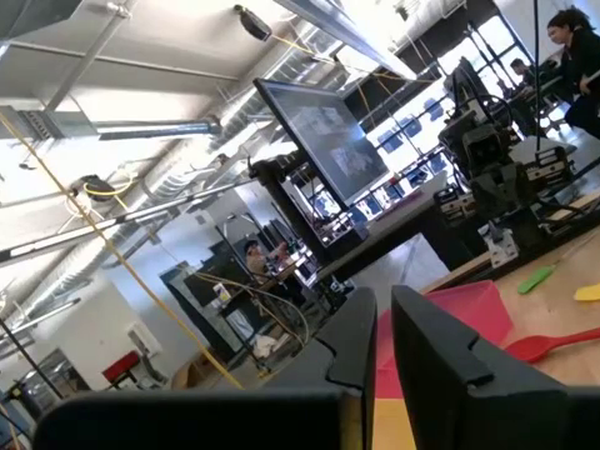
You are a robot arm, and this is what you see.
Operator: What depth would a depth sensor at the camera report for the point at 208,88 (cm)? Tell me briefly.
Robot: Close to 458 centimetres.
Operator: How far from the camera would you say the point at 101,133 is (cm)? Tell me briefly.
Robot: 354 centimetres from the camera.
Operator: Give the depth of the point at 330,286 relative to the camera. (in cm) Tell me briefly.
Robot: Around 129 centimetres.
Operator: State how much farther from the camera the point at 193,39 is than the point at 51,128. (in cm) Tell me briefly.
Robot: The point at 193,39 sits 61 centimetres further back.
